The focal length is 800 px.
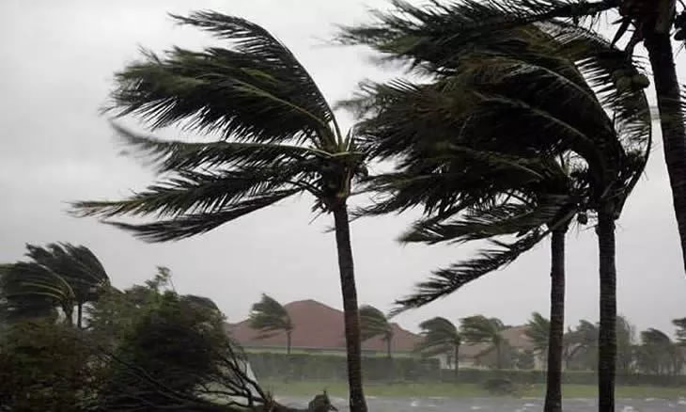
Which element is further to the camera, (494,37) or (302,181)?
(302,181)

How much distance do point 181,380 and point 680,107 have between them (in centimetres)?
928

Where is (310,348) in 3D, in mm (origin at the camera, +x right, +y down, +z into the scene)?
(-976, 4284, 24031)

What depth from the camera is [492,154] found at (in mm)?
8805

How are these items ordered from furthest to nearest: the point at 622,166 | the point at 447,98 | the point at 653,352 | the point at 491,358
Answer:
the point at 491,358, the point at 653,352, the point at 622,166, the point at 447,98

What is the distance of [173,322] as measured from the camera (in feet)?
44.3

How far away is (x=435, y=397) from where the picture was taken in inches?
716

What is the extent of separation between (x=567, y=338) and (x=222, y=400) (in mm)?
10456

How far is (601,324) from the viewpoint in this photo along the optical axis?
916 cm

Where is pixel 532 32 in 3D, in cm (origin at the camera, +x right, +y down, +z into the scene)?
(197, -180, 830)

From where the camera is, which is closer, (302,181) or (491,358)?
(302,181)

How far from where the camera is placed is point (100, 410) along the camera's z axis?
12.6 metres

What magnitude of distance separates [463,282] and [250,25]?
5.25 m

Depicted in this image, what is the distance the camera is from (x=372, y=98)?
36.9 feet

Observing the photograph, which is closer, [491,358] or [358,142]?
[358,142]

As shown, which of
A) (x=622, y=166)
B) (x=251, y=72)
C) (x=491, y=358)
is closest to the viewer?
(x=622, y=166)

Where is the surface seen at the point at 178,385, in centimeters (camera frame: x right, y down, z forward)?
(-271, 294, 1310)

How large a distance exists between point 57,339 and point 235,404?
303 cm

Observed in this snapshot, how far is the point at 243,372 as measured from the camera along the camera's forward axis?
13734mm

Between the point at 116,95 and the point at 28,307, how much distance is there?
12950mm

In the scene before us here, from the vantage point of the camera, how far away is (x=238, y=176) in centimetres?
1148

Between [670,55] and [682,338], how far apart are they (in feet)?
40.2

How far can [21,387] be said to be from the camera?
1248 cm
